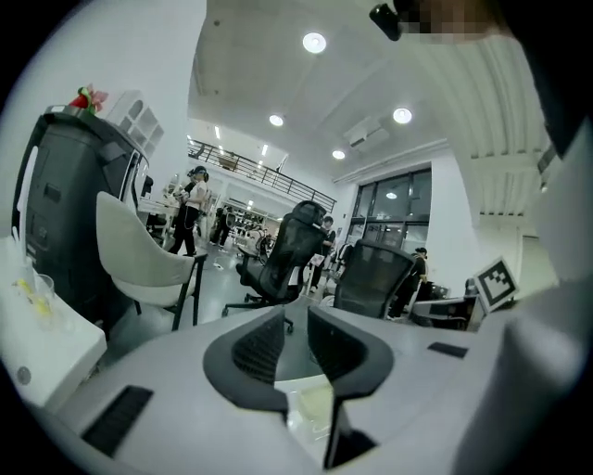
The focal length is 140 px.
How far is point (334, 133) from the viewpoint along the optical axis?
4.968m

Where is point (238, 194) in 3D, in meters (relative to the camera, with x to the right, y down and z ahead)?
(-2.323, -1.752, 5.318)

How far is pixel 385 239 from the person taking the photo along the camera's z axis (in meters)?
4.395

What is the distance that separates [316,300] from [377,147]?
6017 mm

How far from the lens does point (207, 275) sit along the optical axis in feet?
5.741

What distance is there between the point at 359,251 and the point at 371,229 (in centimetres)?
487.1

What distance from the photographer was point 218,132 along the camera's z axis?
457.9 centimetres

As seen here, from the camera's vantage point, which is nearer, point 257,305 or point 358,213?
point 257,305

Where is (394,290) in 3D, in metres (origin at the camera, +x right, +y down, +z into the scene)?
(0.759, 0.412, 0.911)

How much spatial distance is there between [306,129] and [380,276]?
6482 mm

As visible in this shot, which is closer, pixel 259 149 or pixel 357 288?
pixel 357 288

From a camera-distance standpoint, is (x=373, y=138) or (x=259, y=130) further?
(x=259, y=130)

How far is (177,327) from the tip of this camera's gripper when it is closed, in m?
0.700

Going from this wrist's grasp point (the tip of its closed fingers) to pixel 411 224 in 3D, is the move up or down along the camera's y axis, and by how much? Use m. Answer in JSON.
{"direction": "up", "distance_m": 0.468}

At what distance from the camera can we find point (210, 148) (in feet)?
15.413

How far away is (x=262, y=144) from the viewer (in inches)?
213.58

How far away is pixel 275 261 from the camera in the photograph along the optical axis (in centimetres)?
102.2

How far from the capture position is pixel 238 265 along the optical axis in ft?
4.055

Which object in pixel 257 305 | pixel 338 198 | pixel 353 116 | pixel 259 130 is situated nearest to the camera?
pixel 257 305

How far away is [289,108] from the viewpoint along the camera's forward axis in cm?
420.8

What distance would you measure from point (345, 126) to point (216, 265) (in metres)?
6.344

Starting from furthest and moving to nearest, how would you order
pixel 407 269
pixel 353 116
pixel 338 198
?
1. pixel 338 198
2. pixel 353 116
3. pixel 407 269

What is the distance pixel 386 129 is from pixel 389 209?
9.616 ft

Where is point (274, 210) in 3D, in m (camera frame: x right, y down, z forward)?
(-0.917, -1.189, 5.974)

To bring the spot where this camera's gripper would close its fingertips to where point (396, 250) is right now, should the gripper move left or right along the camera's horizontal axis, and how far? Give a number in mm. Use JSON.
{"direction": "right", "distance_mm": 663}

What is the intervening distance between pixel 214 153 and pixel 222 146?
54.2cm

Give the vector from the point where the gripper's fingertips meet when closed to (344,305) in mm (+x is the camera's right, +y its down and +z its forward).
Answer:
(343, 443, 817)
